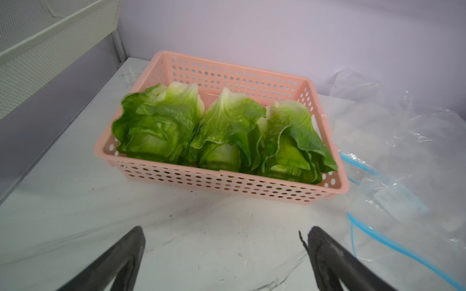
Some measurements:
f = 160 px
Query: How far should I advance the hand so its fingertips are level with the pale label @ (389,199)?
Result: 17.2 cm from the fingertips.
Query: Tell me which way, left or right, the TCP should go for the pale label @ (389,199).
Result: Should be right.
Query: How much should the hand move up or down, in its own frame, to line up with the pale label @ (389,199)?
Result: It's 14.4 cm down.
